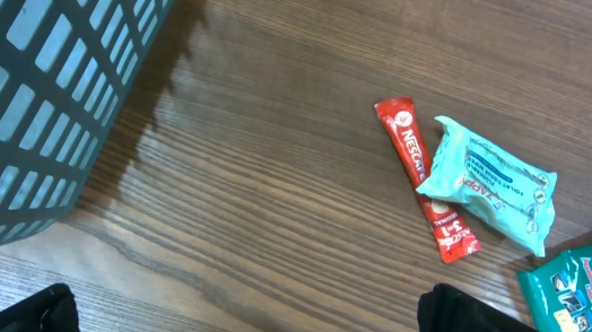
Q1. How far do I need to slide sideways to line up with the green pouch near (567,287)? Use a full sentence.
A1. Seen from the wrist camera, the green pouch near (567,287) is offset from the fingertips by 270mm to the right.

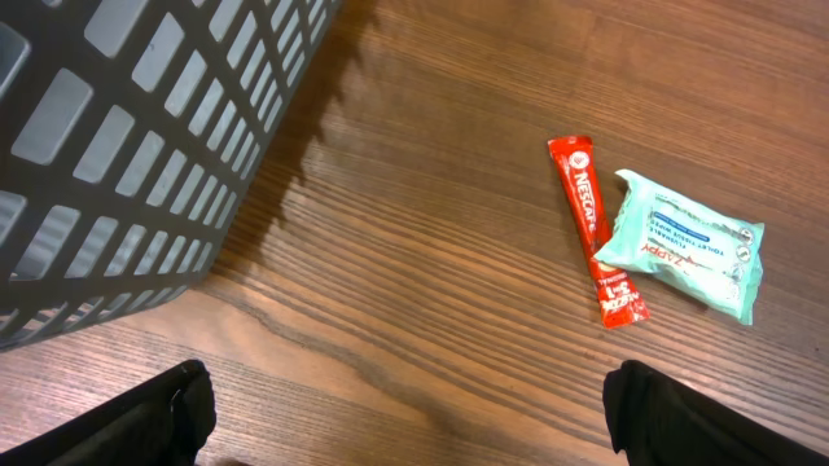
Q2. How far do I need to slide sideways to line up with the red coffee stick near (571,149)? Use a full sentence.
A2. Seen from the wrist camera, the red coffee stick near (571,149) is offset from the fingertips by 124mm to the right.

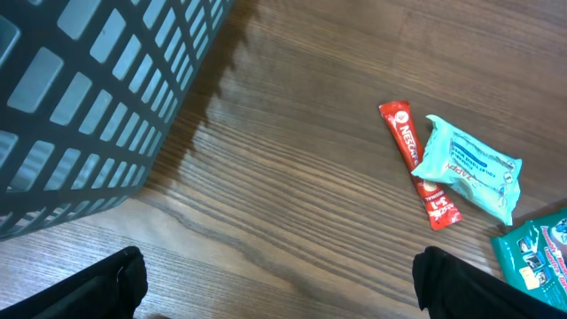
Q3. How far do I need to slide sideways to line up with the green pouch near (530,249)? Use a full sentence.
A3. Seen from the wrist camera, the green pouch near (530,249) is offset from the fingertips by 270mm to the right.

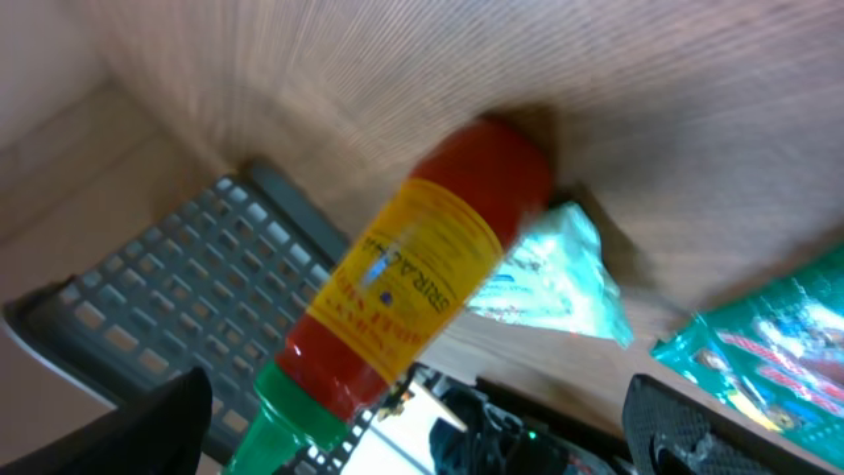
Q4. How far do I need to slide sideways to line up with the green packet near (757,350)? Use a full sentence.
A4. Seen from the wrist camera, the green packet near (757,350) is offset from the fingertips by 146mm to the right.

